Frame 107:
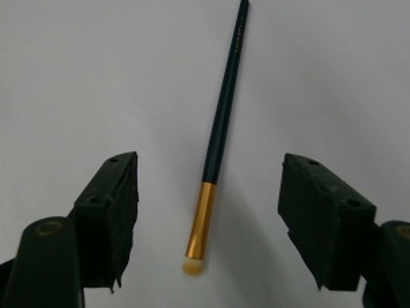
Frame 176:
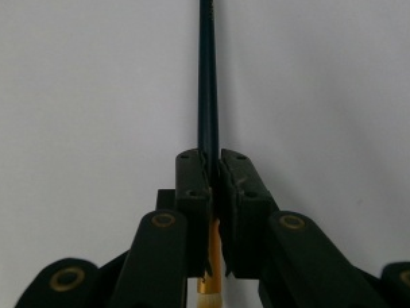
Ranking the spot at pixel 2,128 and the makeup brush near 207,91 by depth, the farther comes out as the spot at pixel 2,128.
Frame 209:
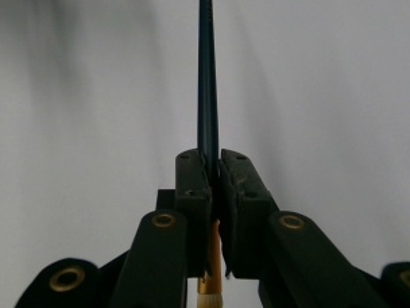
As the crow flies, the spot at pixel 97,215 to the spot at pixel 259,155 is 11.2 centimetres.
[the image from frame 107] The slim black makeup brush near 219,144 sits 15.1 centimetres from the camera.
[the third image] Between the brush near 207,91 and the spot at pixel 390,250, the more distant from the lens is the spot at pixel 390,250.
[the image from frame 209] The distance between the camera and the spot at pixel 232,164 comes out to 9.3 centimetres.
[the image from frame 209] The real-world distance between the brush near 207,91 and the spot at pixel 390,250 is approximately 14.7 centimetres.
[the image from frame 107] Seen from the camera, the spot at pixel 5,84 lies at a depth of 17.1 centimetres.
